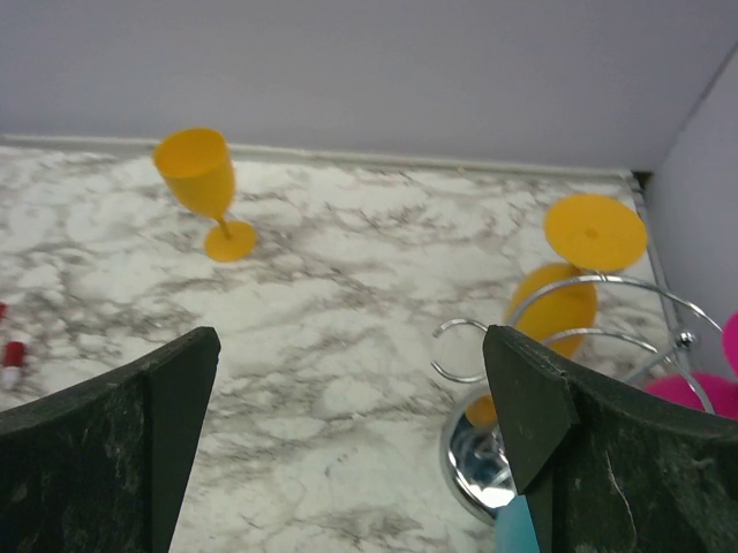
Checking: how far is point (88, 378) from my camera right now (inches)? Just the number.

21.2

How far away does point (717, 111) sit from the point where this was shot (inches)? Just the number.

22.8

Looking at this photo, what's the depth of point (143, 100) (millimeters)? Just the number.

709

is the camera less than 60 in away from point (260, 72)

yes

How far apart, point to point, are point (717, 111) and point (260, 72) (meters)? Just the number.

0.615

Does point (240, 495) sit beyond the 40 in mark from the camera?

no

